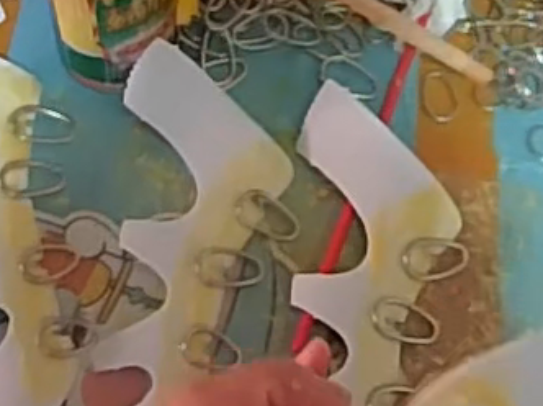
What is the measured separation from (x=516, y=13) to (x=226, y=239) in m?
0.212

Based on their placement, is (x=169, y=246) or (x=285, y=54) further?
(x=285, y=54)

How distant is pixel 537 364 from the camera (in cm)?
24.3

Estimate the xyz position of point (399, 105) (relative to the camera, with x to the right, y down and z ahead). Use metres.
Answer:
(0.068, -0.052, 0.504)

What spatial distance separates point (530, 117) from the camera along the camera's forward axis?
1.680 feet

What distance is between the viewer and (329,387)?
0.243m

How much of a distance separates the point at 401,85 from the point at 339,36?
0.044m

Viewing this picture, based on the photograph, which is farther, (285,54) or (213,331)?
(285,54)

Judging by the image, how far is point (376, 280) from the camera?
46.3cm

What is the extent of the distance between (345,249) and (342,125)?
6.4 cm

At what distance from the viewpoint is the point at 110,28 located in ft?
1.414

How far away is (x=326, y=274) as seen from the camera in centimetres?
46.6

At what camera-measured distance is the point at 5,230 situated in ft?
1.492

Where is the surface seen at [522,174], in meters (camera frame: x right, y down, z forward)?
(0.130, -0.015, 0.502)

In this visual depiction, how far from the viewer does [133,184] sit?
47.6 cm

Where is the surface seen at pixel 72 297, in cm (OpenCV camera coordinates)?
(-9.7, 4.6, 45.3)

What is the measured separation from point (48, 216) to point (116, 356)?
0.257ft

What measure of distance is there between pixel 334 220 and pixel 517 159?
106 millimetres

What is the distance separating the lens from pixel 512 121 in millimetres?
510

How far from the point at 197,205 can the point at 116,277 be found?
54 mm
